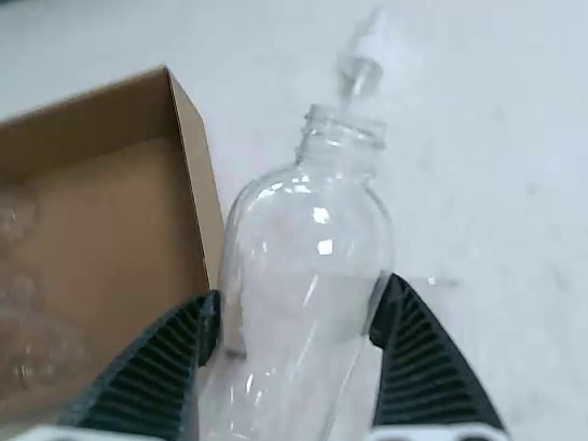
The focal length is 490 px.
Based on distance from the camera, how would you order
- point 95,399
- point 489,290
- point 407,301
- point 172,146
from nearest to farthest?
point 95,399
point 407,301
point 489,290
point 172,146

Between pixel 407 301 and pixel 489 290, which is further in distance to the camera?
pixel 489 290

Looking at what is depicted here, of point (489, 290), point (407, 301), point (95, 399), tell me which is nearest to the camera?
point (95, 399)

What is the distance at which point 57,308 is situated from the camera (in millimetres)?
298

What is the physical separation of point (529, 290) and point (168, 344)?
203 millimetres

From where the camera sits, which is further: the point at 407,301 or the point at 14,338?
the point at 14,338

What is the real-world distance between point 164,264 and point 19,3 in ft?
0.930

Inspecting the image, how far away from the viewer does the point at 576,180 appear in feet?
0.868

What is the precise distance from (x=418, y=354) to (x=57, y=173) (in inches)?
12.14

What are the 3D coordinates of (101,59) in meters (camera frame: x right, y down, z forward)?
(-0.140, -0.117, 0.358)

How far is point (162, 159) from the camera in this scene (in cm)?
32.7

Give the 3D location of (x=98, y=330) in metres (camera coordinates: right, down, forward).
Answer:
(-0.115, 0.065, 0.287)

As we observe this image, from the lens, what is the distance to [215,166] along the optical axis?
30.2cm

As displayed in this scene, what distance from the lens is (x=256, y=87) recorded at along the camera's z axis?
1.048ft

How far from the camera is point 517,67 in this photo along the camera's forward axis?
0.299 metres

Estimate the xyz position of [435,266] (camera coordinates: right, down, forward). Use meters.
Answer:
(0.075, 0.025, 0.260)

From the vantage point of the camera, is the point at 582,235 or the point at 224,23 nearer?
the point at 582,235

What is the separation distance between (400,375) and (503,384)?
160 millimetres

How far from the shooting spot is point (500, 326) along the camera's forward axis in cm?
24.3

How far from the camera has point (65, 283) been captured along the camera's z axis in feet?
1.000

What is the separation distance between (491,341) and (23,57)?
38.1 cm

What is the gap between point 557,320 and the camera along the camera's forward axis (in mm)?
239

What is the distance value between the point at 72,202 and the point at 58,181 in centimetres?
2.2
